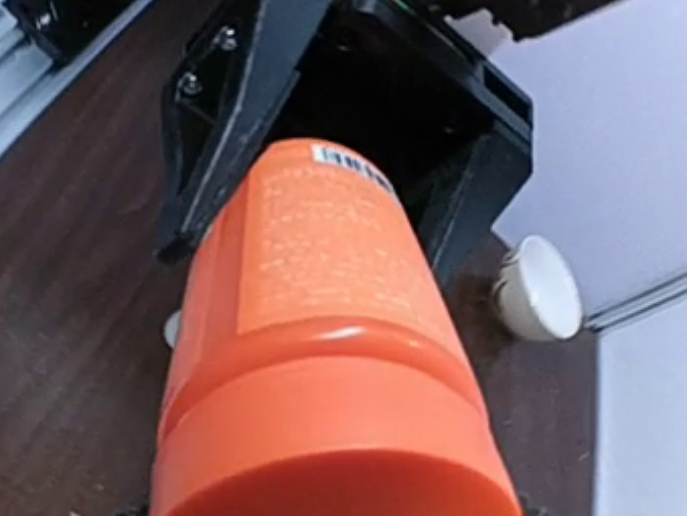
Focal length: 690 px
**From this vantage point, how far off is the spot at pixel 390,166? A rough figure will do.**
around 8 in

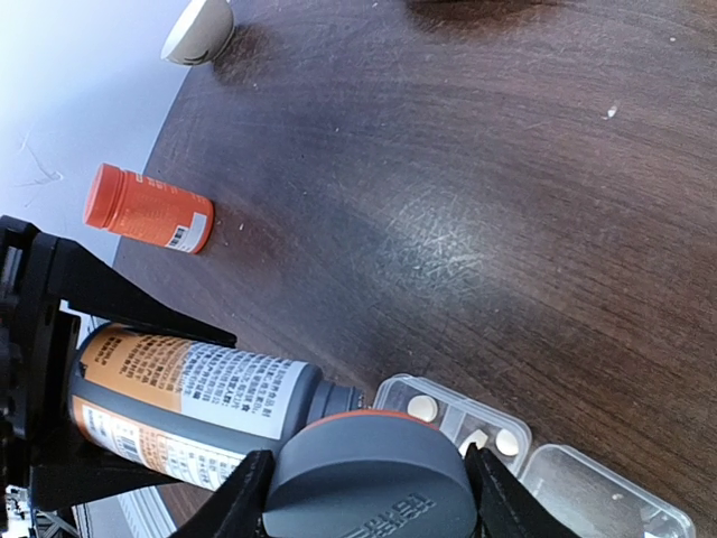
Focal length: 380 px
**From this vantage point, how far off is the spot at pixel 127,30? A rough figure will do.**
around 18 in

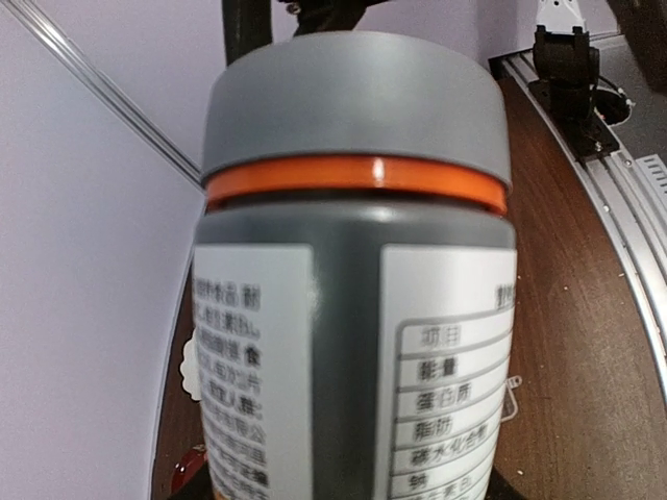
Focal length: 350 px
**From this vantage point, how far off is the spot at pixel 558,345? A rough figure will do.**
around 12 in

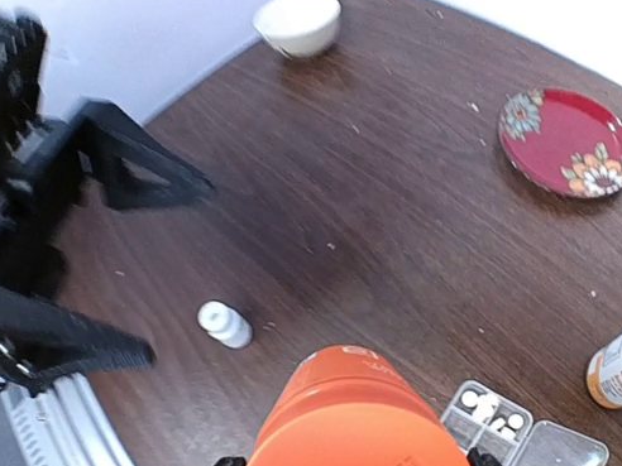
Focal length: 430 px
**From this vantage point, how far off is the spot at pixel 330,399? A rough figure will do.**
around 3 in

